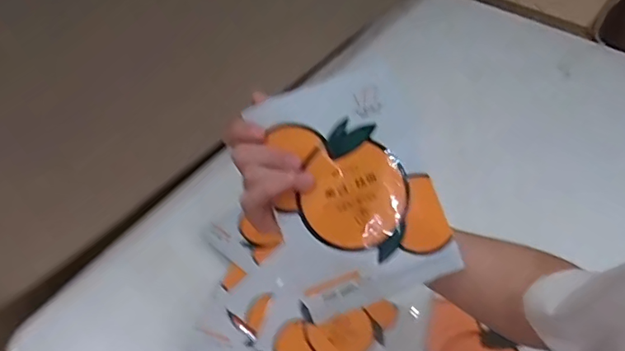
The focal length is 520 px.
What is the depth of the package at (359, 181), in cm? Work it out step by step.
Endpoints: (226, 308), (452, 229)
Physical span ≈ 19.1 cm
Span in the image = sqrt((452 - 226)^2 + (308 - 229)^2) = 239 px
Depth = focal length * physical span / span in the image = 520 * 19.1 / 239 = 41.6 cm
